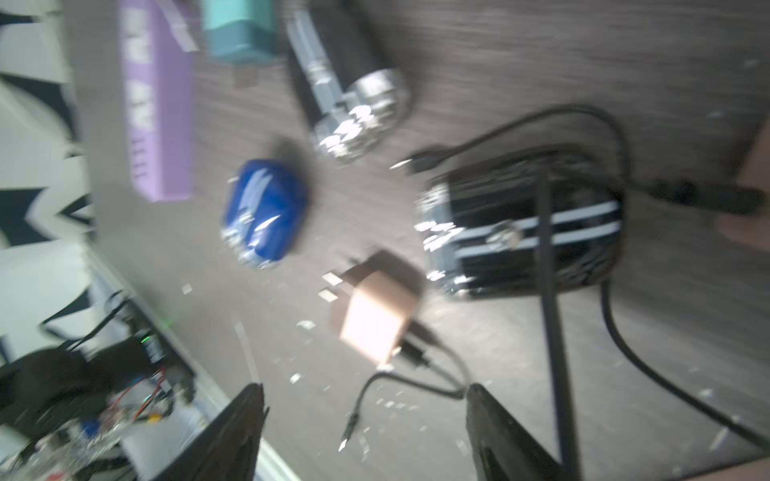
[INFO] sideways offset of the purple power strip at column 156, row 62 from fingertips: 174 mm to the left
[INFO] sideways offset of the small plug at column 354, row 416 from fingertips: 15 mm to the left
[INFO] gripper advance to level with the purple power strip: 188 mm
[INFO] lens-to-small plug at column 354, row 416 distance: 216 mm
